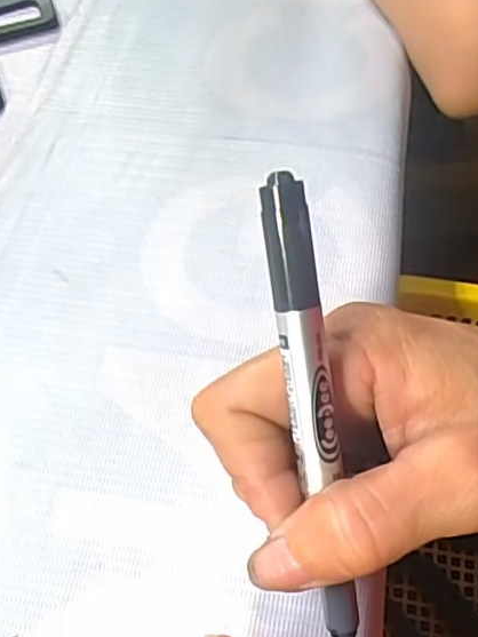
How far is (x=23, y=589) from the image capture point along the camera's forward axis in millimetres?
191

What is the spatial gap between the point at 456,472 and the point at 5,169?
0.789 ft

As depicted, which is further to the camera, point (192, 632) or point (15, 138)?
point (15, 138)

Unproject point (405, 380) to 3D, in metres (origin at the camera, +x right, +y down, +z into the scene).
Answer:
(0.038, 0.015, 0.156)

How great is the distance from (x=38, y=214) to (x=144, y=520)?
0.14 m

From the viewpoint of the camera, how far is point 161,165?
305 millimetres

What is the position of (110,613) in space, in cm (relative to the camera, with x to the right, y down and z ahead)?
(-3.8, 8.7, 18.6)

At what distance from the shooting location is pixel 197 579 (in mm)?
192

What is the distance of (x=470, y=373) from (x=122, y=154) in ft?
0.66

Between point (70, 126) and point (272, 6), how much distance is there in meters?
0.13

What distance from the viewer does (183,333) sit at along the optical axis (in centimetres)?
24.8

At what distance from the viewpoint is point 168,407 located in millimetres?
230

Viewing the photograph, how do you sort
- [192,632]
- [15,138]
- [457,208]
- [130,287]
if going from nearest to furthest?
[192,632], [130,287], [15,138], [457,208]

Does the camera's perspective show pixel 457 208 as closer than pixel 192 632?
No

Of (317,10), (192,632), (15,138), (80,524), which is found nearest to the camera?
(192,632)

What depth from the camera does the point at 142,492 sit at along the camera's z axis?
0.21 metres

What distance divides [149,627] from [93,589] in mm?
21

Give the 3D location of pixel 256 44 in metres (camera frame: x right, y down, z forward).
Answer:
(0.008, -0.128, 0.354)

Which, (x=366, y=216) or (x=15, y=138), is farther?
(x=15, y=138)

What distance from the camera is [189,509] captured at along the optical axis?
0.21 metres

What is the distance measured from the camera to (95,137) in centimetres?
31.5

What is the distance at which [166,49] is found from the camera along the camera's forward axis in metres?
0.35

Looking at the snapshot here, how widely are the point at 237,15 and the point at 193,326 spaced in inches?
7.62
